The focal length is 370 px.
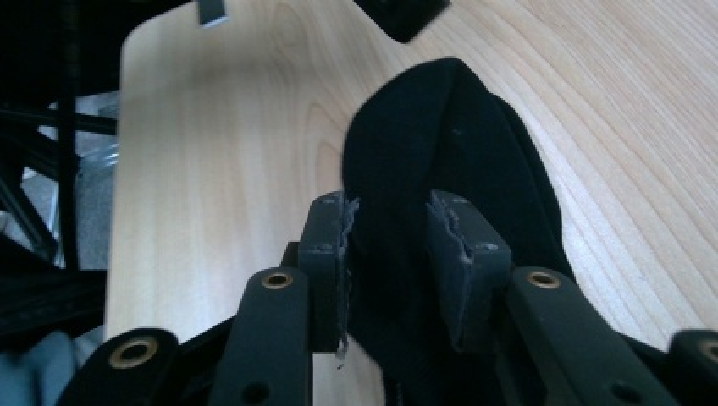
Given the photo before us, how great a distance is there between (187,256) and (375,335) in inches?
4.32

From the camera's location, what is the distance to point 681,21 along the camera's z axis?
17.6 cm

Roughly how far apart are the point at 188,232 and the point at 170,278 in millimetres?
24

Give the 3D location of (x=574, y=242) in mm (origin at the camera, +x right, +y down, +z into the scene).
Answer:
(85, 16, 144)

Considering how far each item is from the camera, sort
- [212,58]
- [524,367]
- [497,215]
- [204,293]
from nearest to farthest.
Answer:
1. [524,367]
2. [497,215]
3. [204,293]
4. [212,58]

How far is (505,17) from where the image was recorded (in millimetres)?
201

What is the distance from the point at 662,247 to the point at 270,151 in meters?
0.18

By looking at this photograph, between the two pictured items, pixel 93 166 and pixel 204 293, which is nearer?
pixel 204 293

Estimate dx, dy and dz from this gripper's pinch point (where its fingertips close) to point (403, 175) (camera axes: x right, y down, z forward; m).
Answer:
(0.010, -0.018, 0.042)

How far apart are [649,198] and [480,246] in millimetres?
117

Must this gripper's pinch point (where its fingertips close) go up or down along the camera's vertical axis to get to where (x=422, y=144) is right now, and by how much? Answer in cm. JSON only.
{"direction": "up", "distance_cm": 3.2}

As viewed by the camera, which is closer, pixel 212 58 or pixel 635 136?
pixel 635 136

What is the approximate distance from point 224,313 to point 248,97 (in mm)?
126

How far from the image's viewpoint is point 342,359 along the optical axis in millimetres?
145

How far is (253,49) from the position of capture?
23.8 centimetres

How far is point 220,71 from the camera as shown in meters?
0.23

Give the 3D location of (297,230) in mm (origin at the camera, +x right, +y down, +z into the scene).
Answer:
(-29, 13, 174)

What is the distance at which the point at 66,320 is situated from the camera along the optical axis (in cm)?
24.6

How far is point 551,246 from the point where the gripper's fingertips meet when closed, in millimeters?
59

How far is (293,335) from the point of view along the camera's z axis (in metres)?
0.06

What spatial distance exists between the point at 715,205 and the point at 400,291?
12.5 centimetres

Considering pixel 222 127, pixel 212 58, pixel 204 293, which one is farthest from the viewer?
pixel 212 58

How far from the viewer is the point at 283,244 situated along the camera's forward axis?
173mm

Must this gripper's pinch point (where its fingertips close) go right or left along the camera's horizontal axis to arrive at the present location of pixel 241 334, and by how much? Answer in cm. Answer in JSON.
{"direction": "left", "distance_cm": 2.7}

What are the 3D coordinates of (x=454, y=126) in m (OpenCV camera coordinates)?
(0.044, -0.035, 0.166)

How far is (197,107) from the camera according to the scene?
0.23 meters

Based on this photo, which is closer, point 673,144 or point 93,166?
point 673,144
